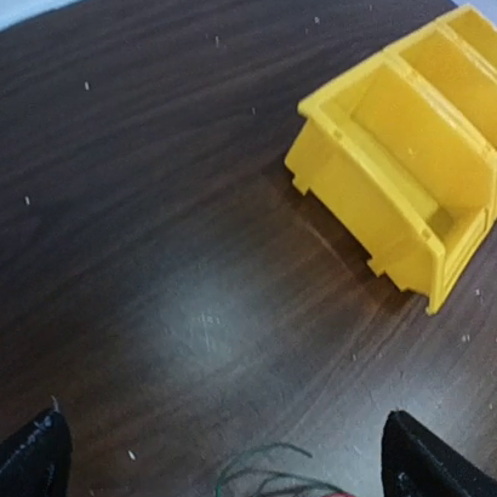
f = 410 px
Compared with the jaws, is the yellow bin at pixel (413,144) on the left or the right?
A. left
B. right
B
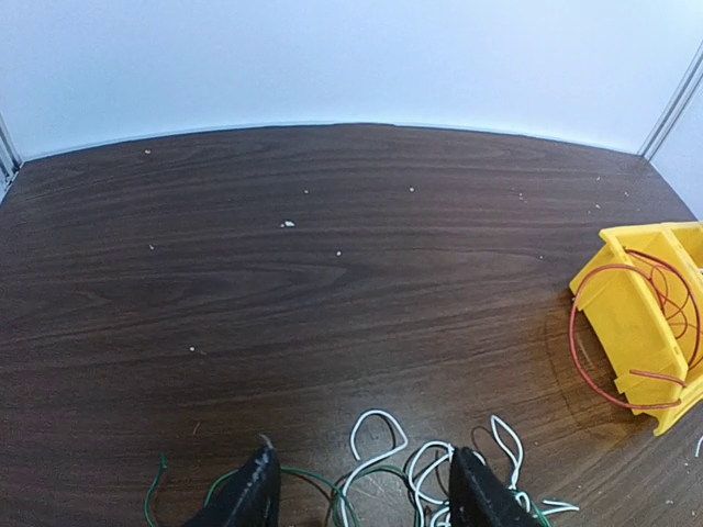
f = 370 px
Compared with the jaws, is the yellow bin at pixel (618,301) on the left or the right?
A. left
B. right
B
